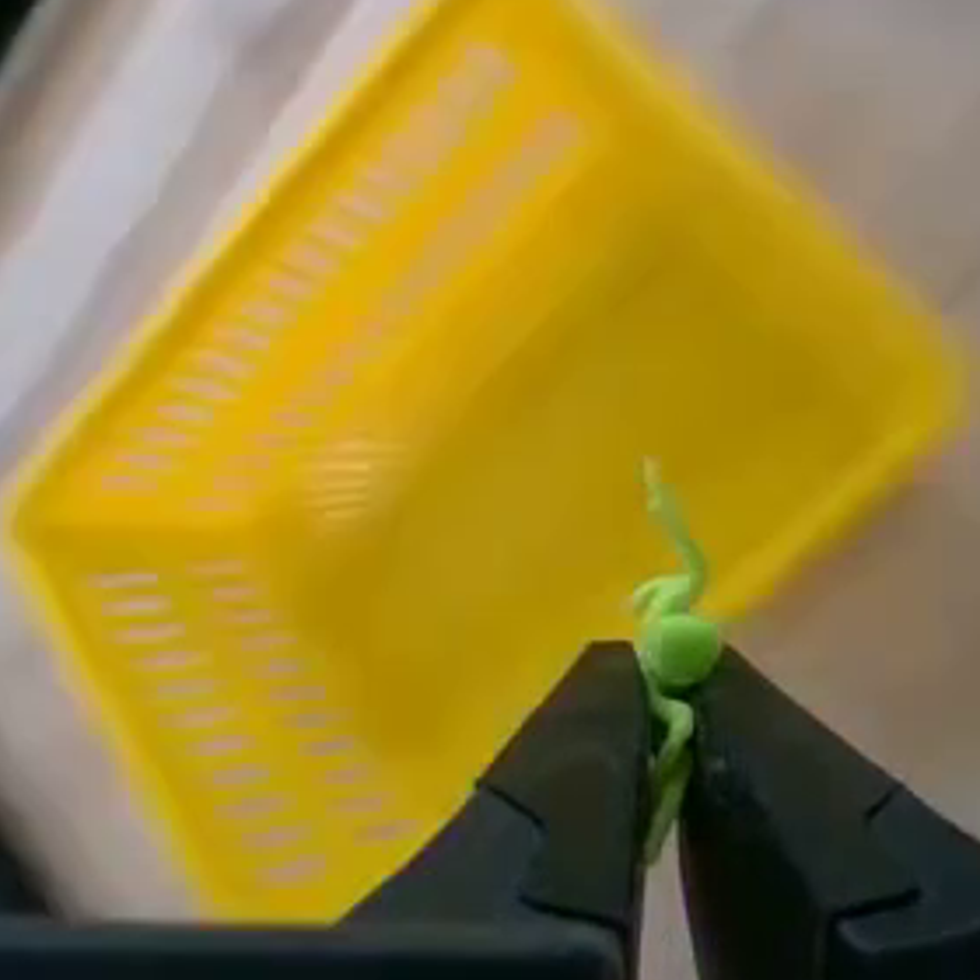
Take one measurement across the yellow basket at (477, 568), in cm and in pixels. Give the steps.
Real span: about 15.1 cm
Opposite edges: (147, 803), (745, 150)
Span in pixels = sqrt((745 - 147)^2 + (803 - 150)^2) = 885 px
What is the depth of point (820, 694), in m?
0.212
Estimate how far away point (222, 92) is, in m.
0.284
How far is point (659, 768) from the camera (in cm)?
8.9
